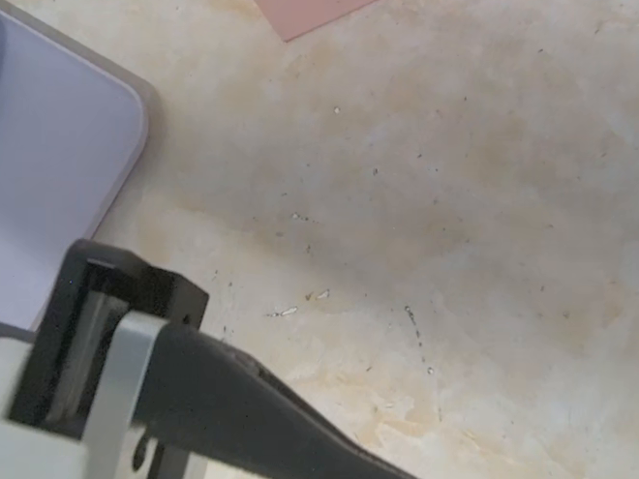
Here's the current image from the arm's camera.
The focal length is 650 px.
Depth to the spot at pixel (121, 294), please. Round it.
0.14 metres.
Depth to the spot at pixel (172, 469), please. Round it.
0.16 metres.
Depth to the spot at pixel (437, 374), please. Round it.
0.32 metres.
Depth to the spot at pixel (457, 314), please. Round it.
0.33 metres.
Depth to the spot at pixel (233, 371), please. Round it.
0.13 metres.
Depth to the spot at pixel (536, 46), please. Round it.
0.34 metres.
